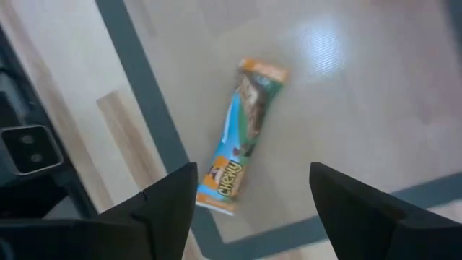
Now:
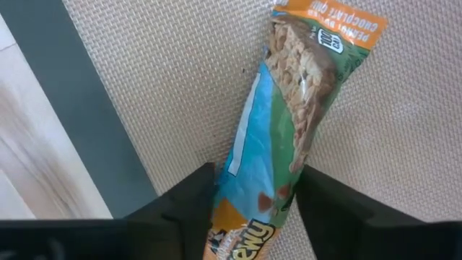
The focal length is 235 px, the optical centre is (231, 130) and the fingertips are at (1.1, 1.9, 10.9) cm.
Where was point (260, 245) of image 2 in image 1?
[236, 175]
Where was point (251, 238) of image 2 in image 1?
[230, 170]
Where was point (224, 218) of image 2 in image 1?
[218, 162]
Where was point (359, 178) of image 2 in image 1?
[281, 142]
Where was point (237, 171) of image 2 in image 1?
[225, 141]
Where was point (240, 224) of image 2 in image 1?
[225, 163]
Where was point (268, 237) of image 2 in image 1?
[240, 170]
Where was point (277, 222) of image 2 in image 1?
[242, 162]
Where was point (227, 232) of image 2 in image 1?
[219, 168]
